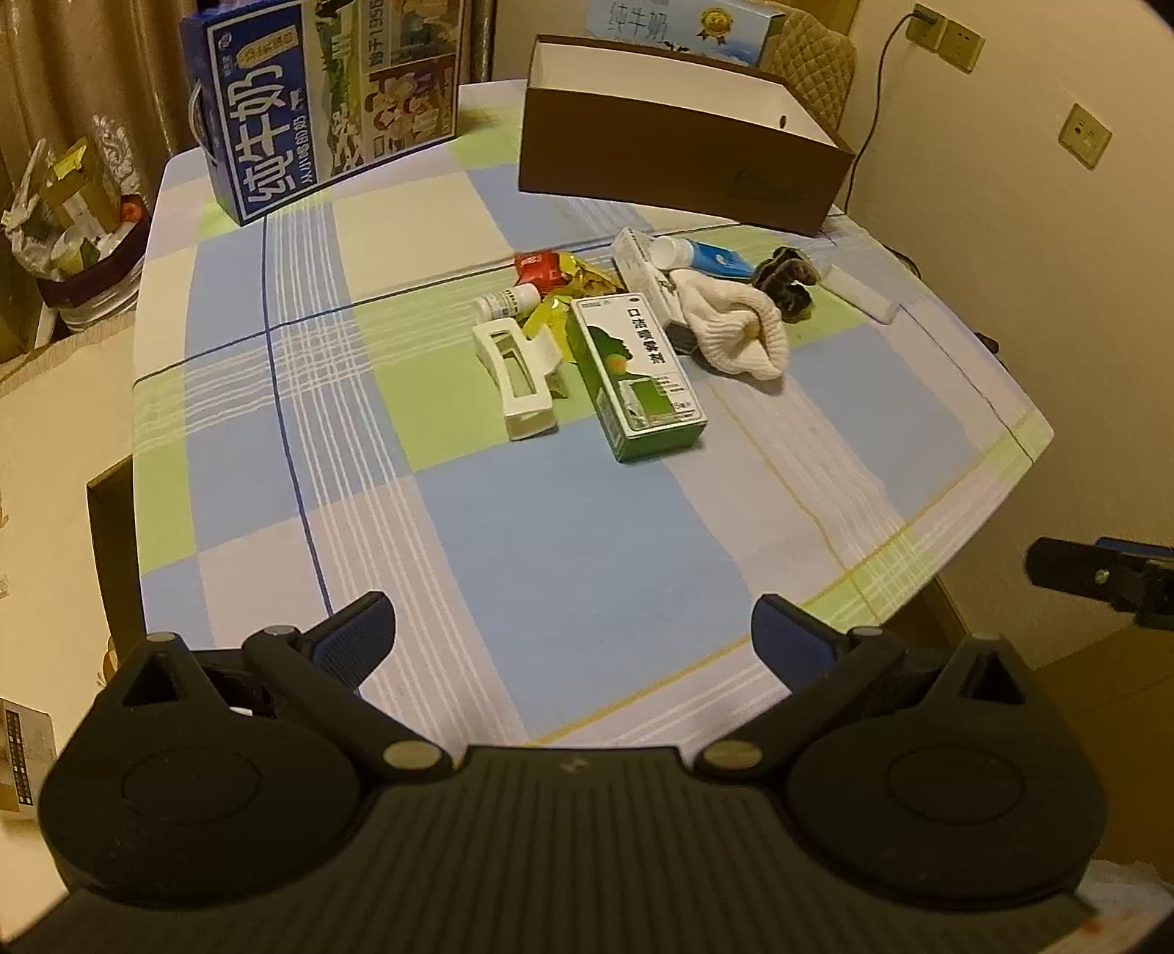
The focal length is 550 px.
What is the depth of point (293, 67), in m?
0.349
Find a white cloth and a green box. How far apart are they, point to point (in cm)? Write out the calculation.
White cloth: pixel (735, 323), depth ~ 36.4 cm
Green box: pixel (642, 395), depth ~ 33.6 cm
Difference in the image plane ~ 9.1 cm
Depth difference = 36.4 - 33.6 = 2.8 cm
Distance = sqrt(difference in the image plane**2 + depth difference**2) = sqrt(9.1**2 + 2.8**2) = 9.5 cm
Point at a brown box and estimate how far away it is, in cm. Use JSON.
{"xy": [621, 120], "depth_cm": 43.9}
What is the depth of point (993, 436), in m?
0.414
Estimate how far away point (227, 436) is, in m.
0.320
